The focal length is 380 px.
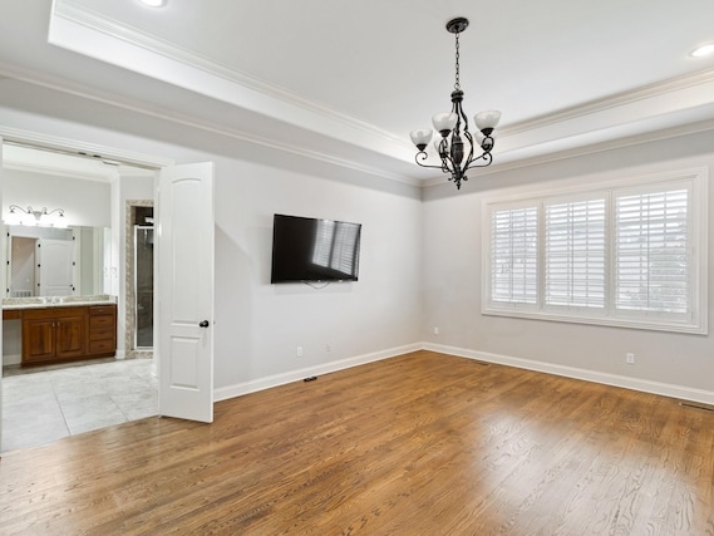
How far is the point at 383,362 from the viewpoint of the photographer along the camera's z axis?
19.0ft

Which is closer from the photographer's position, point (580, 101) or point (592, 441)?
point (592, 441)

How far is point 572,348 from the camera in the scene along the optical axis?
5.03 metres

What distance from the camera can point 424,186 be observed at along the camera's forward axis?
262 inches

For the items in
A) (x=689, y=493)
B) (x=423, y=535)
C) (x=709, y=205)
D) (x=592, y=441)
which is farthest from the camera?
(x=709, y=205)

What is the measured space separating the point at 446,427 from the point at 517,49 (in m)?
3.32

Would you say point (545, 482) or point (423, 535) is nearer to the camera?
point (423, 535)

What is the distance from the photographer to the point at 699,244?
4140mm

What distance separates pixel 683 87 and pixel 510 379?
3627mm

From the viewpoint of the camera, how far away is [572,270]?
503 centimetres

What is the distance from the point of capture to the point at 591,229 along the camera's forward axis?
486 centimetres

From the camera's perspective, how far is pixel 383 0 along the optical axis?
2556 mm

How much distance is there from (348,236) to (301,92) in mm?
2082

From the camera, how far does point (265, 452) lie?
116 inches

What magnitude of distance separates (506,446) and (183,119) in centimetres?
428

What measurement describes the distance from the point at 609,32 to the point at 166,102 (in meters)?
3.80

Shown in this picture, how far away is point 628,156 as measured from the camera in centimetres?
461

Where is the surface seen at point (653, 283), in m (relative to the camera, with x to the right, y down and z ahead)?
(3.43, 0.17, 4.43)

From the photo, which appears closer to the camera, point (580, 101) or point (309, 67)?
point (309, 67)

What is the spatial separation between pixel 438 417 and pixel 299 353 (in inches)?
78.0

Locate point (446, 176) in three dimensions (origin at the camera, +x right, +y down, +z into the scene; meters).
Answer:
(1.45, -1.49, 6.16)

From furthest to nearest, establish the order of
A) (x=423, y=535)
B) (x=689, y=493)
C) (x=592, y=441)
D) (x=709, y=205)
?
(x=709, y=205)
(x=592, y=441)
(x=689, y=493)
(x=423, y=535)

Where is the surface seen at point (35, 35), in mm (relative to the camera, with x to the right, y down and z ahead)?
(-2193, -1583, 2510)
